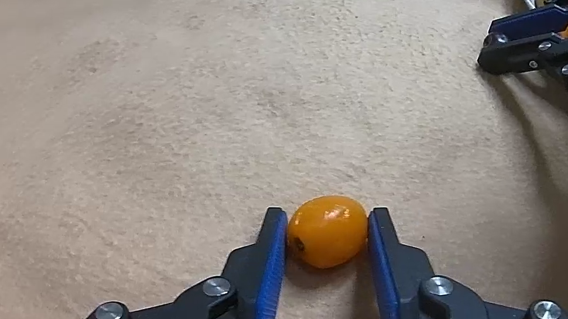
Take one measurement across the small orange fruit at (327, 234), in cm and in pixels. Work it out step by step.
Actual size: about 2.4 cm
Edges: (327, 195), (327, 269)
Size in pixels = 269 - 195 = 74 px
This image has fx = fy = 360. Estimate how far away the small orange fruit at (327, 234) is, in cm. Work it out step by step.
Depth = focal length * actual size / size in pixels = 360 * 2.4 / 74 = 11.7 cm
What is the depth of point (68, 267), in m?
0.093
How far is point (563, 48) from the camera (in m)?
0.147
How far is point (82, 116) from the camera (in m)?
0.132
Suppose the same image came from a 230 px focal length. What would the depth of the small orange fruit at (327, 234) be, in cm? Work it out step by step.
Depth = focal length * actual size / size in pixels = 230 * 2.4 / 74 = 7.5 cm
